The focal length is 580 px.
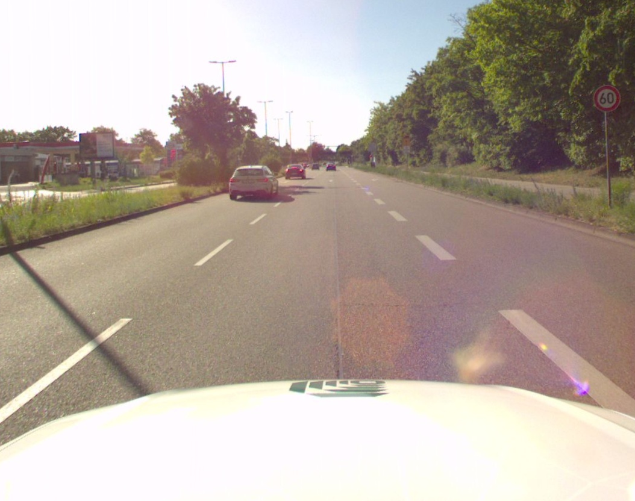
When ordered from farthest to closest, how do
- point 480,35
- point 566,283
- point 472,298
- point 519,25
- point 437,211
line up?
point 480,35
point 519,25
point 437,211
point 566,283
point 472,298

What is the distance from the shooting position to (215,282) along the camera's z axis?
7.78 m

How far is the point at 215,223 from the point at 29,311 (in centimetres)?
929

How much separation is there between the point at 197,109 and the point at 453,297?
33.3 m

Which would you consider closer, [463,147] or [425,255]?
[425,255]

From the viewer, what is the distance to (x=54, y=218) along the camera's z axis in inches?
553

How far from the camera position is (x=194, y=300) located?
6821mm

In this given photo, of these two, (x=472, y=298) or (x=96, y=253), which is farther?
(x=96, y=253)

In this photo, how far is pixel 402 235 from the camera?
1211cm

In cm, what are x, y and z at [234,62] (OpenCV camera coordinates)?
(-701, -1566, 4759)

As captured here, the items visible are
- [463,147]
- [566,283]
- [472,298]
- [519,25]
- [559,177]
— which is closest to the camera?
[472,298]

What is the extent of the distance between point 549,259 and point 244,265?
4560 mm

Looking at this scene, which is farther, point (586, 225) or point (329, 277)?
point (586, 225)

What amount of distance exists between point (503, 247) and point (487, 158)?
2848cm

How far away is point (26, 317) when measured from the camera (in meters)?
6.25

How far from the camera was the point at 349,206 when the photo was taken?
809 inches

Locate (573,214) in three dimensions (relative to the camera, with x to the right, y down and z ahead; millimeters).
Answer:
(5705, -817, 12907)

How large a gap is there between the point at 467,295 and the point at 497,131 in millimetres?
27176

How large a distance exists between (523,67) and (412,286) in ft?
53.1

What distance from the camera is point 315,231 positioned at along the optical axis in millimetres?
13141

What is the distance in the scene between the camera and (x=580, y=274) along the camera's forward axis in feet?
25.2

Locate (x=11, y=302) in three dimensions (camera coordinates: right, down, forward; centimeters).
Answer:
(-355, 56, 703)

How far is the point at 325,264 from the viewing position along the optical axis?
9025 mm
